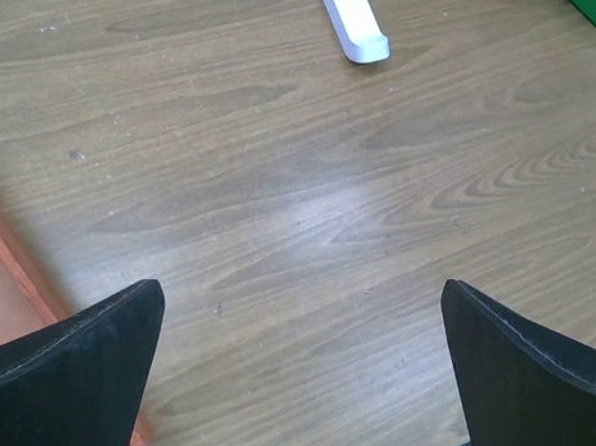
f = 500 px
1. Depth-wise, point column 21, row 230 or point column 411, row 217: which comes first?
point column 21, row 230
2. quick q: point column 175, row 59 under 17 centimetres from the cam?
no
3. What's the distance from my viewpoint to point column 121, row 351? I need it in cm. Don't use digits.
twelve centimetres
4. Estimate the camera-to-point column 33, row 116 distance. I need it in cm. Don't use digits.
thirty-seven centimetres
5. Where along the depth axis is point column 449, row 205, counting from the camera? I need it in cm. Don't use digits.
forty-two centimetres
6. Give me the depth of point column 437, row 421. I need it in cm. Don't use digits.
thirty-eight centimetres
